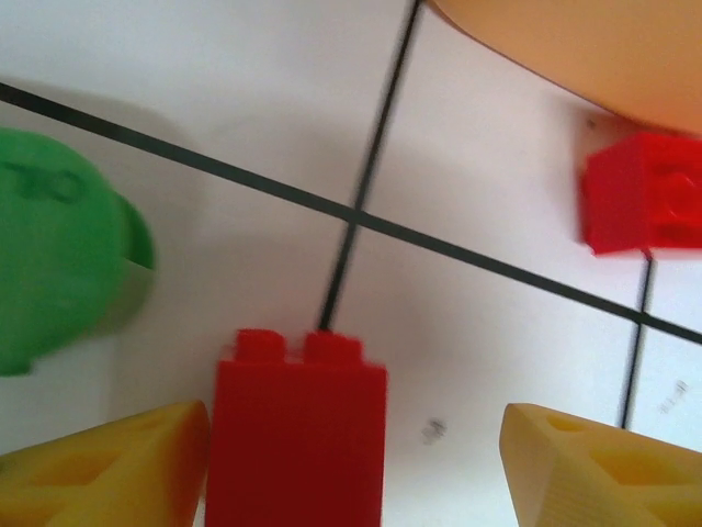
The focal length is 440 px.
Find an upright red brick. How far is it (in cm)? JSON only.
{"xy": [298, 429], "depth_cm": 8.1}
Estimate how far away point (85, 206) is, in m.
0.071
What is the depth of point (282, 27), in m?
0.116
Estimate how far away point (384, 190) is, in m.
0.119
